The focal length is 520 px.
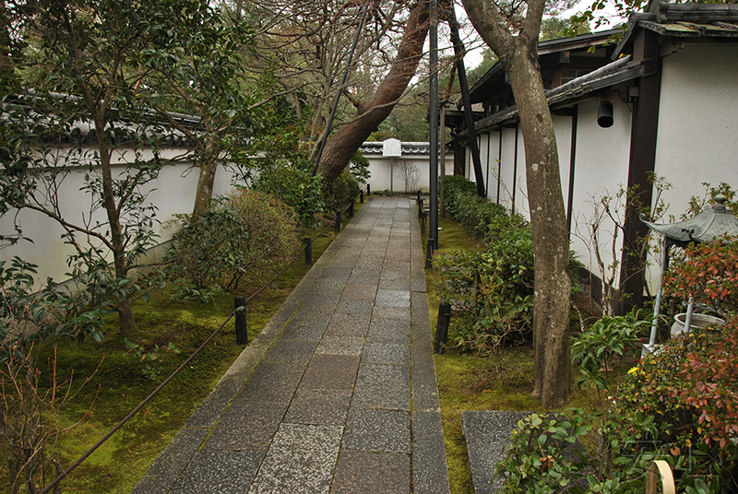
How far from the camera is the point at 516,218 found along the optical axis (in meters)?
8.99

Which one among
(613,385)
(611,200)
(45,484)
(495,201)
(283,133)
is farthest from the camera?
(495,201)

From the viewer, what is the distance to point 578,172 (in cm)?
783

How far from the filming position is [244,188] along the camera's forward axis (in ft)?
28.6

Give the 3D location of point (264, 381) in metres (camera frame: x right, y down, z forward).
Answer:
(-1.03, 1.32, 5.10)

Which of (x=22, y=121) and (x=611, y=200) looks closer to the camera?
(x=22, y=121)

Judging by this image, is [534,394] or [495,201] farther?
[495,201]

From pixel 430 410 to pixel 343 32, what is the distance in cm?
1045

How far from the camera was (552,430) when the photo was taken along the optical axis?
267cm

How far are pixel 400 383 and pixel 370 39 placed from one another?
10046 millimetres

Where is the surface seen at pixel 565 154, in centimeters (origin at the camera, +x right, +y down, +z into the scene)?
(326, -153, 860)

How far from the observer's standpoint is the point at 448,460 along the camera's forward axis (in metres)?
3.88

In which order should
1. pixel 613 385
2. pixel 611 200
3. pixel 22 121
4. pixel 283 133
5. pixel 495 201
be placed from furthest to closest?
pixel 495 201 → pixel 283 133 → pixel 611 200 → pixel 613 385 → pixel 22 121

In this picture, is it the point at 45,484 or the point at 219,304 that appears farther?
the point at 219,304

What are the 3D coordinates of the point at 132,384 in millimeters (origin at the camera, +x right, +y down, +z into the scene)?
(-2194, 1279, 4820)

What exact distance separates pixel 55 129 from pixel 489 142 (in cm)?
1378

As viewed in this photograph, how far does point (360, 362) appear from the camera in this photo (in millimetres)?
5566

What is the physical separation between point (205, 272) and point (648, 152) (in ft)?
15.9

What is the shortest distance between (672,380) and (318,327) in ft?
15.3

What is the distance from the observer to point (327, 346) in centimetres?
600

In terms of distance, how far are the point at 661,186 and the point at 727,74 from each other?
1.34 meters

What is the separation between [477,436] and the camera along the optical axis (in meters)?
3.91

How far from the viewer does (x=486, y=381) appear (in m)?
4.98
